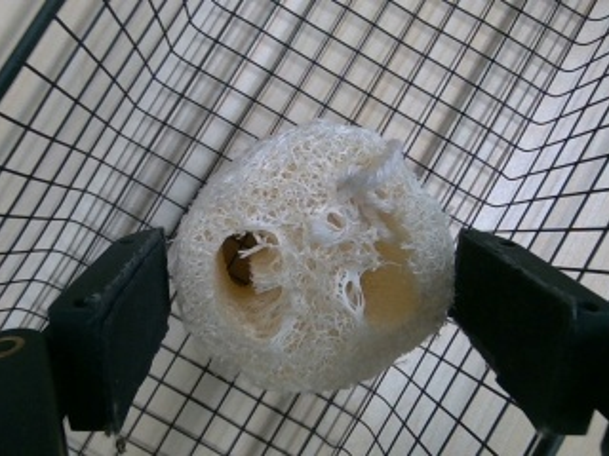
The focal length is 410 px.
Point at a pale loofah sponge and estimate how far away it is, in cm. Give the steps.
Position in the image: (311, 255)
Endpoints: (199, 342), (418, 187)
Apparent size = √((418 − 199)² + (342 − 187)²) = 268 px
Physical size ≈ 5.4 cm
Depth = focal length × physical size ÷ apparent size = 410 × 5.4 ÷ 268 = 8.3 cm
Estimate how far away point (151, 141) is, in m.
0.166
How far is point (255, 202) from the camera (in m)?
0.072
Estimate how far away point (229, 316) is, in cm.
8.4
